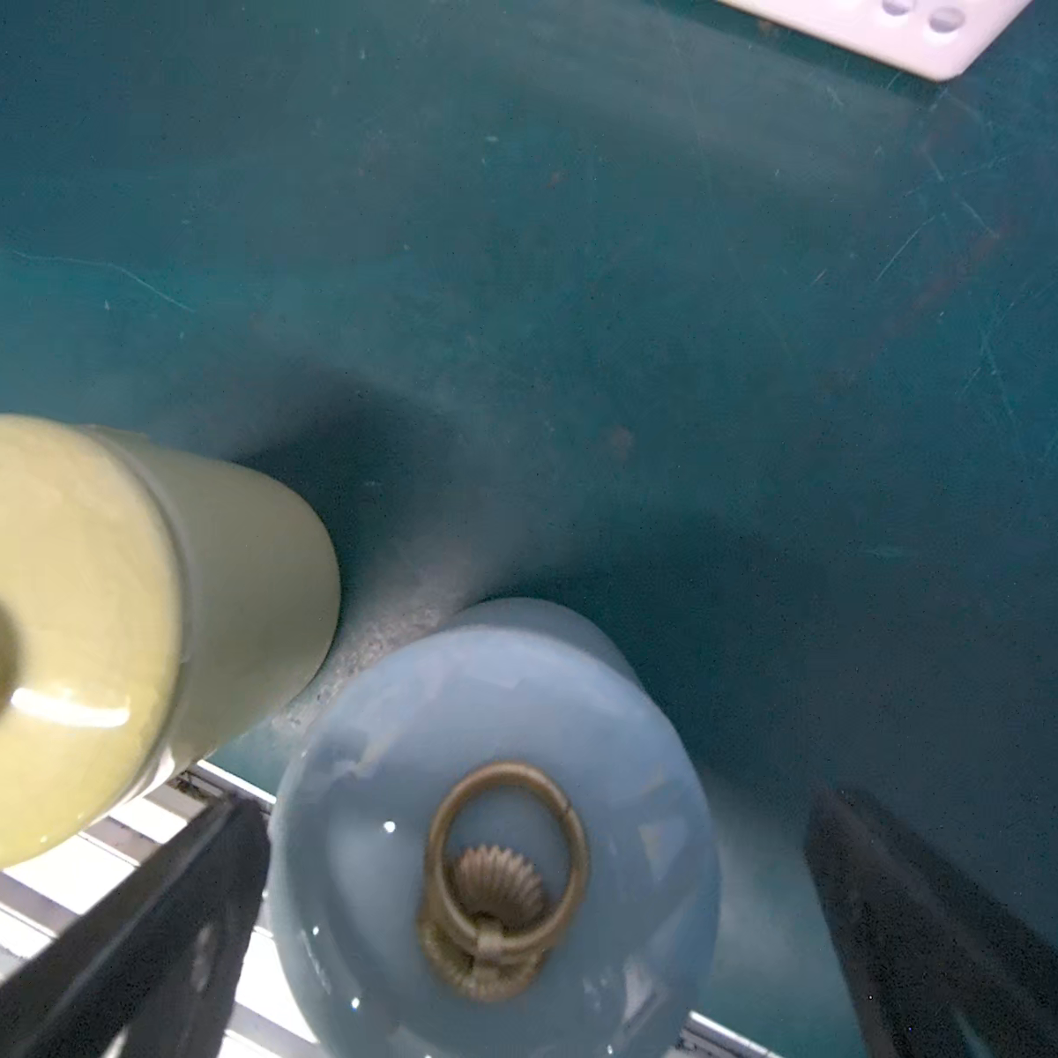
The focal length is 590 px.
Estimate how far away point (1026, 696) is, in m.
0.19
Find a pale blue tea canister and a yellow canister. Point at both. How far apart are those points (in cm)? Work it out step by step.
Pale blue tea canister: pixel (495, 875), depth ≈ 9.1 cm
Yellow canister: pixel (60, 600), depth ≈ 11.0 cm
Offset in the image plane ≈ 8.9 cm
Depth offset = 11.0 - 9.1 = 1.9 cm
Distance = √(offset in the image plane² + depth offset²) = √(8.9² + 1.9²) = 9.1 cm
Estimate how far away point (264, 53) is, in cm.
21.6
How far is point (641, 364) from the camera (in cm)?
20.3
